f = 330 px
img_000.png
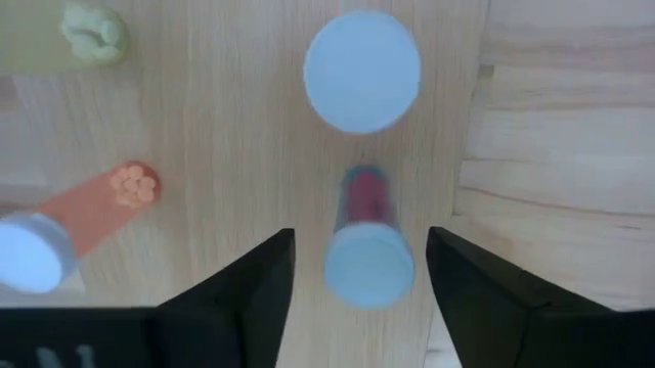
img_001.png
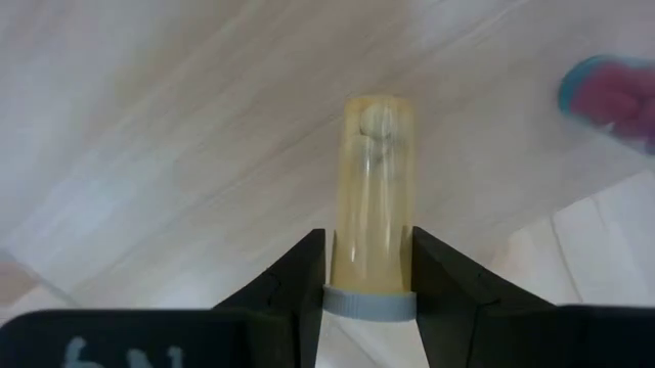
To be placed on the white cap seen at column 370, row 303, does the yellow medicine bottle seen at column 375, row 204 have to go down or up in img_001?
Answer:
down
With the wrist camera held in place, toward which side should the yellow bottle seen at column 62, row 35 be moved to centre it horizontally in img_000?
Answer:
right
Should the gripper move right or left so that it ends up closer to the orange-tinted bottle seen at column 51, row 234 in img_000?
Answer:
left
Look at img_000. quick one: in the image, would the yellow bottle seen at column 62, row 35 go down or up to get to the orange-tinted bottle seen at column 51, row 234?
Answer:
down
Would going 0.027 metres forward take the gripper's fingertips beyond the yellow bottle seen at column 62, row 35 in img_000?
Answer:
no
